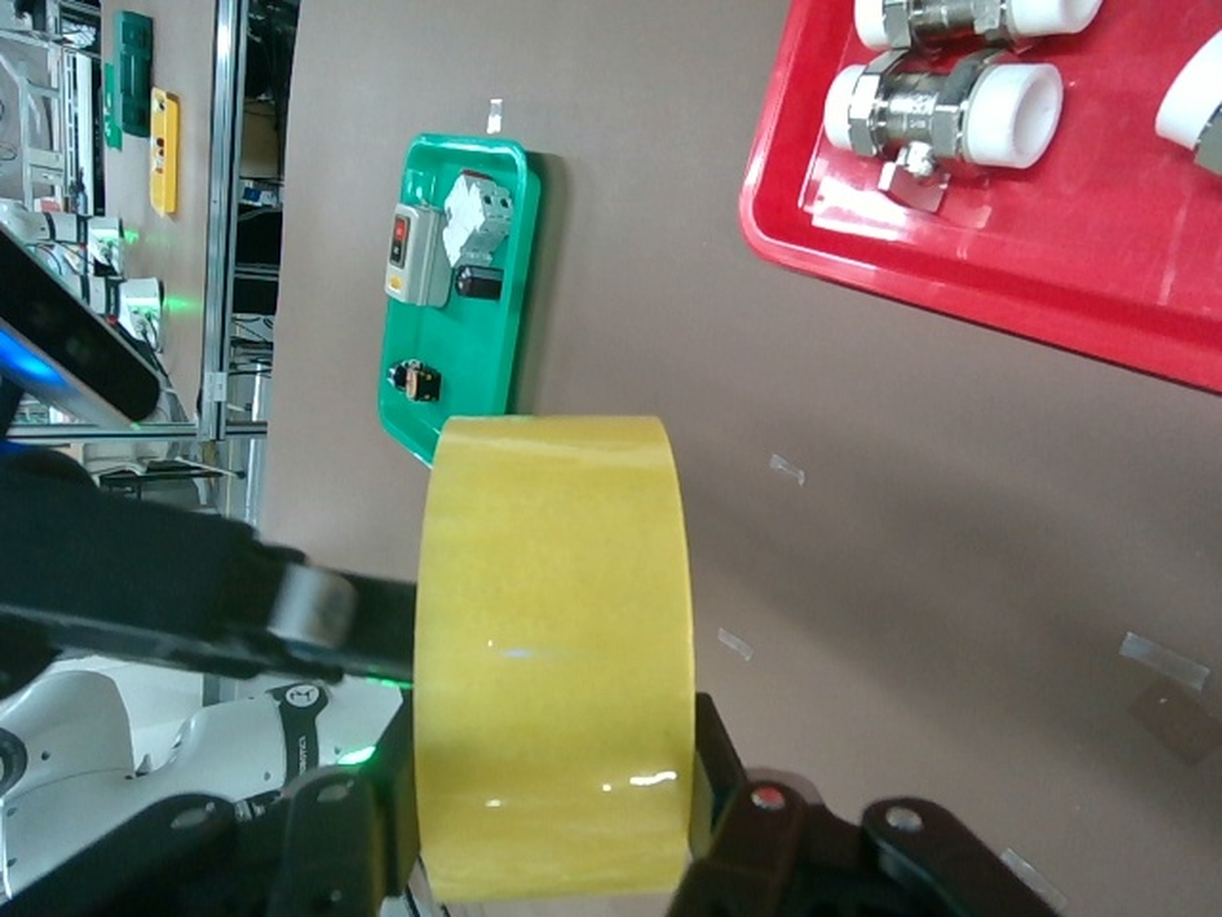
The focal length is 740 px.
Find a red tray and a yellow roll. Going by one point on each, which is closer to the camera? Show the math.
Red tray: at (1089, 253), depth ≈ 32.3 cm
Yellow roll: at (554, 602), depth ≈ 12.7 cm
Comparison: 12.7 < 32.3
Closer: yellow roll
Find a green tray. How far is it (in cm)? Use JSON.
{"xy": [464, 339], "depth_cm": 76.4}
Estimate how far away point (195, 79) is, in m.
1.827
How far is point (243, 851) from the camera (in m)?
0.107
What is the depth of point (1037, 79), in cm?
30.5
